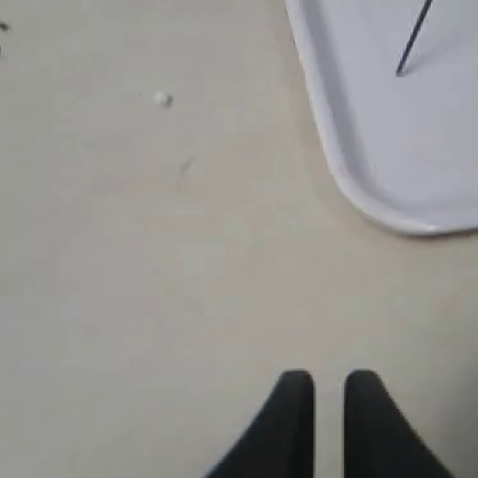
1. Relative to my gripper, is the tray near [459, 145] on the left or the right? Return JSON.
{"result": "right"}
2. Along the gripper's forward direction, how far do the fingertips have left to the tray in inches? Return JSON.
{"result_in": 5}
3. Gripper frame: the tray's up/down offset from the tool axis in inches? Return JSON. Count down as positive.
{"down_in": -1}
